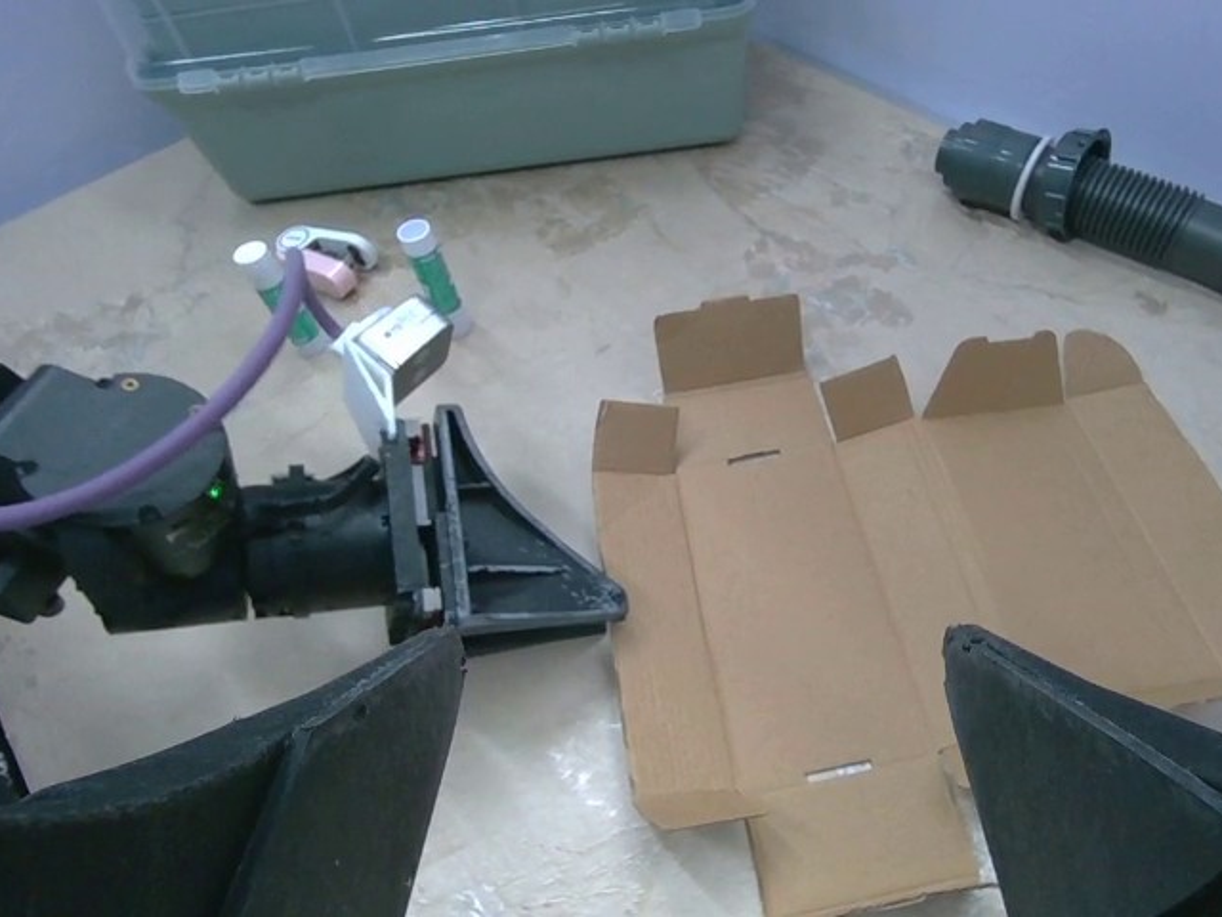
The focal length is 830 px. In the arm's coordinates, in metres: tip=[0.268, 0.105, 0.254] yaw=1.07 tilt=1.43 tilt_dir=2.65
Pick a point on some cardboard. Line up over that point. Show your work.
Cardboard: at (837, 526)
Spot straight below the gripper: (751, 868)
Error right in the image ~ 0.051 m
Error up in the image ~ 0.166 m
Image right, in the arm's axes = (cos(yaw), sin(yaw)) = (cos(1.07), sin(1.07)) = (0.480, 0.877)
Image up, in the arm's axes = (-sin(yaw), cos(yaw)) = (-0.877, 0.480)
Move = error right * image right + error up * image up = 0.051 * (0.480, 0.877) + 0.166 * (-0.877, 0.480) = (-0.121, 0.124) m
Target = tip + move = (0.268, 0.105) + (-0.121, 0.124) = (0.147, 0.229) m
Length of the move = sqrt((-0.121)**2 + 0.124**2) = 0.173 m
Lined up already (within 0.02 m)? 0.173 >= 0.02, so no
